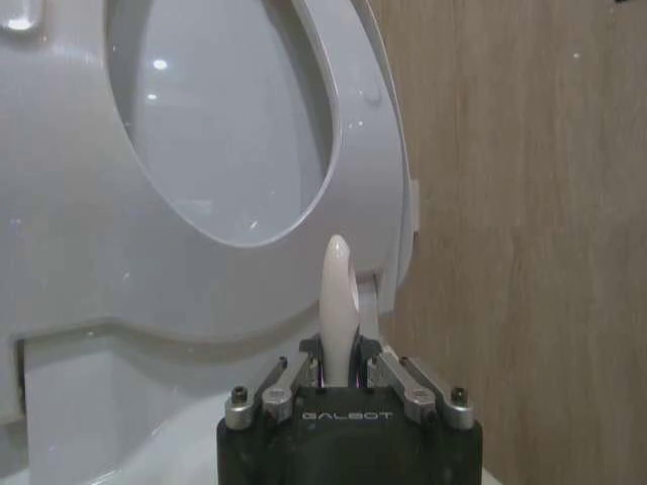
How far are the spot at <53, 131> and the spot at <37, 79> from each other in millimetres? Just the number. 27
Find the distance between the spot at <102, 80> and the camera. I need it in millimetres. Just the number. 223
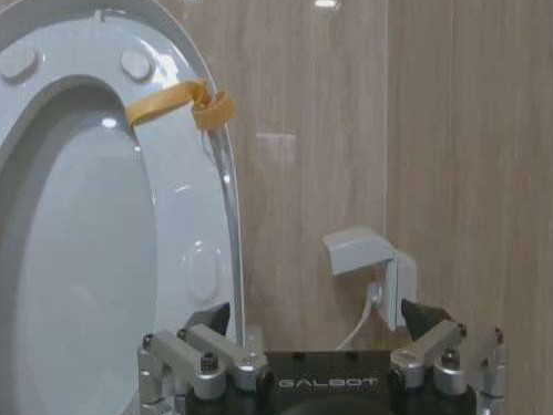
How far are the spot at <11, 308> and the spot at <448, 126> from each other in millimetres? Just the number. 613
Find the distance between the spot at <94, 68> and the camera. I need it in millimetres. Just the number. 433
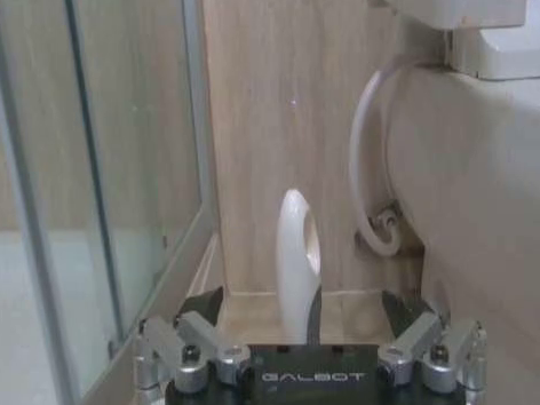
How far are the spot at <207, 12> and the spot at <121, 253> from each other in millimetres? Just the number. 355
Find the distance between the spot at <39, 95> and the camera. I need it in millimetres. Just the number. 343
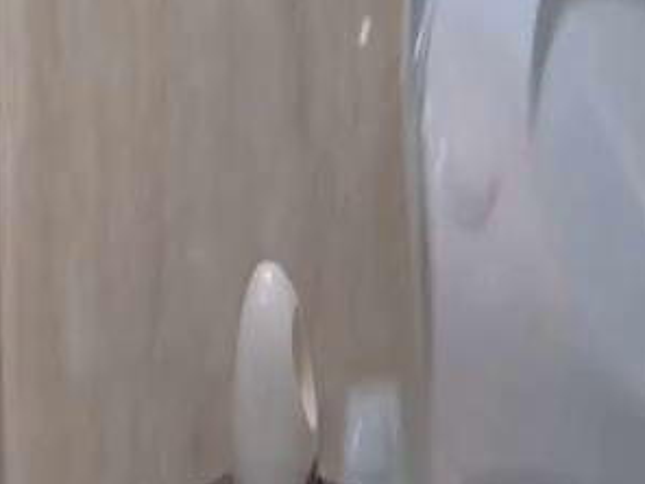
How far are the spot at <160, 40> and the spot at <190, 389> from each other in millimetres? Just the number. 298
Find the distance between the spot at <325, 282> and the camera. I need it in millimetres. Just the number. 803
